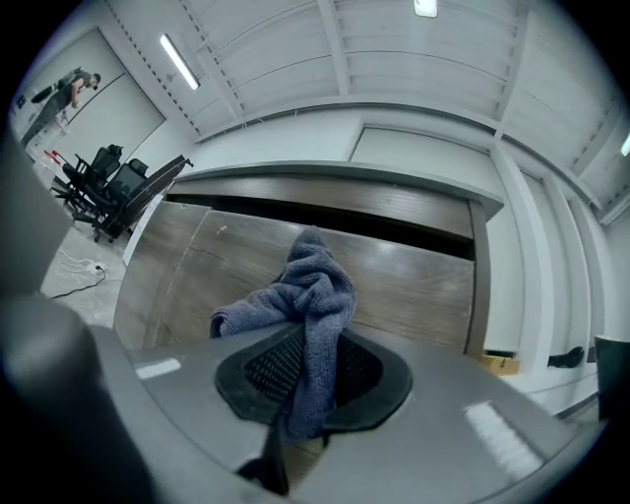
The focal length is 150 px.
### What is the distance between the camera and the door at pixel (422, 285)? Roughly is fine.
In camera coordinates, the door at pixel (422, 285) has a depth of 10 cm.

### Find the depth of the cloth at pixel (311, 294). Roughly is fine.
The depth at the cloth at pixel (311, 294) is 10 cm.

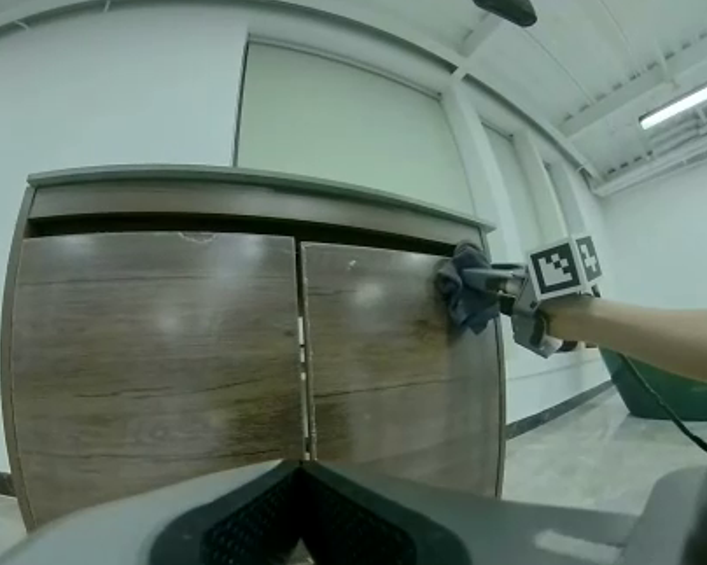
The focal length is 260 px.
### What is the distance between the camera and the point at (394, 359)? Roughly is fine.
In camera coordinates, the point at (394, 359) has a depth of 36 cm.

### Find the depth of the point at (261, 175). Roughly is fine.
The depth at the point at (261, 175) is 33 cm.

